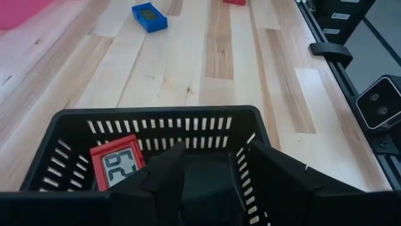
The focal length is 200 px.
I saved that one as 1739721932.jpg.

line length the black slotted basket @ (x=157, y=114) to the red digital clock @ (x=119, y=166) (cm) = 4.9
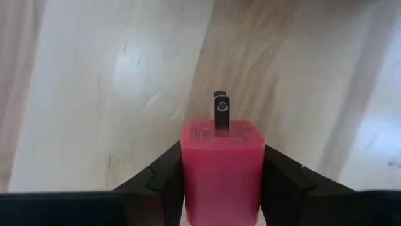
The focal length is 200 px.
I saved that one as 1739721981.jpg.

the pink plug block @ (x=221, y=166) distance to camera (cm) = 8.1
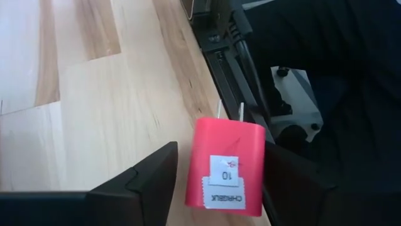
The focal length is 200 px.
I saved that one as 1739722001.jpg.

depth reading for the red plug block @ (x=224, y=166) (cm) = 9.1
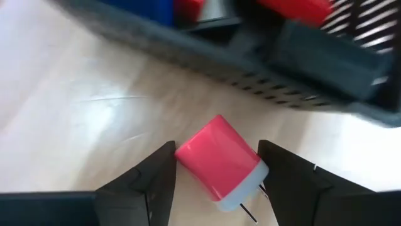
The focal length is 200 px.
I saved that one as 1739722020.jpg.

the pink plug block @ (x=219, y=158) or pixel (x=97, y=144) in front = pink plug block @ (x=219, y=158)
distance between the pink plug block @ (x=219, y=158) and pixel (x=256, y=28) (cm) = 8.4
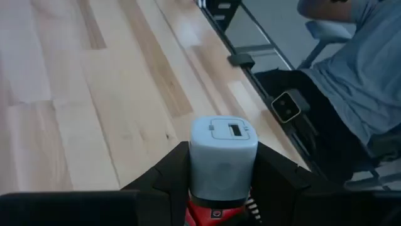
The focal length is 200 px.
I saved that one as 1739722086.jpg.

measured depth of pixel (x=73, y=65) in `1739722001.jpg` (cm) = 14.6
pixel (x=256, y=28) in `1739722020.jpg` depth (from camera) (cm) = 12.4
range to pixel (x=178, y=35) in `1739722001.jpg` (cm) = 16.2
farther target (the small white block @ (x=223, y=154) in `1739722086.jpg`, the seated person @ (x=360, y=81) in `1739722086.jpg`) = seated person
